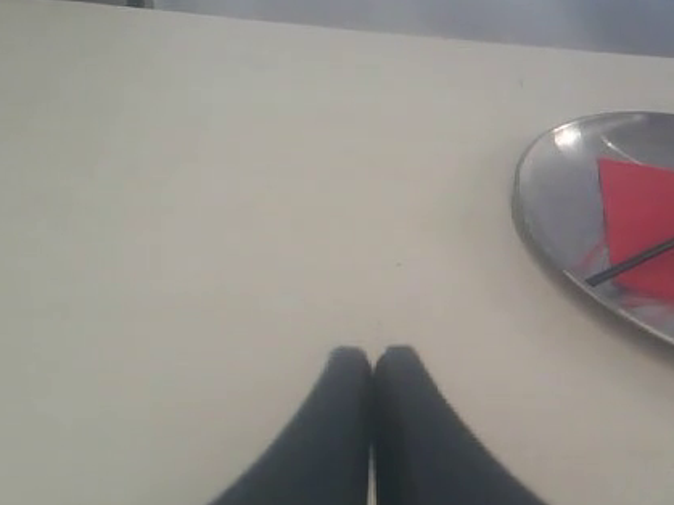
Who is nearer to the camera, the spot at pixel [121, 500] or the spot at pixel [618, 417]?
the spot at pixel [121, 500]
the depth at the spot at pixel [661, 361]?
38.1 centimetres
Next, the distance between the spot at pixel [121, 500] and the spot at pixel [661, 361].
25.2 centimetres
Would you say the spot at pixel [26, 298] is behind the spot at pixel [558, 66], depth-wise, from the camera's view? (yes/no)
no
